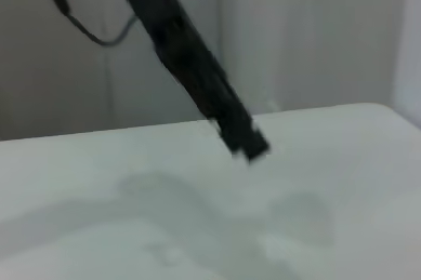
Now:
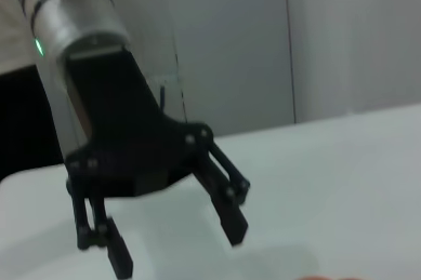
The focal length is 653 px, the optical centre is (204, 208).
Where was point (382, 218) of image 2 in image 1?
[288, 226]
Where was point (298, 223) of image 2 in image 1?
[208, 223]
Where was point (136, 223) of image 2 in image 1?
[48, 209]
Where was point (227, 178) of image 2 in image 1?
moved
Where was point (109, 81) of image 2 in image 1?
moved
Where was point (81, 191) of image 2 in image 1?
moved
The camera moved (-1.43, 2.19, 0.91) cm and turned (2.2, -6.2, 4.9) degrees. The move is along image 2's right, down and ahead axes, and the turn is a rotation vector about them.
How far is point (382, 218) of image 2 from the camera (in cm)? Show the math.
In image 1: (288, 226)
Lens distortion: small
With the camera's turn undone = (288, 226) rotated by (-2.2, 6.2, -4.9) degrees = (364, 241)
Shift in y = 241 - 218 = 23 px
Pixels from centre = 241 - 208 = 33 px
Depth = (focal length × move down - pixels from centre × move ahead) / shift = (653 × 2.19 - 33 × 0.91) / 23 = (1430.07 - 30.03) / 23 = 1400.04 / 23 = 60.9 cm
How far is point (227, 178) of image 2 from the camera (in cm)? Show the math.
In image 1: it moved, so can't triangulate
Depth ≈ 39.2 cm
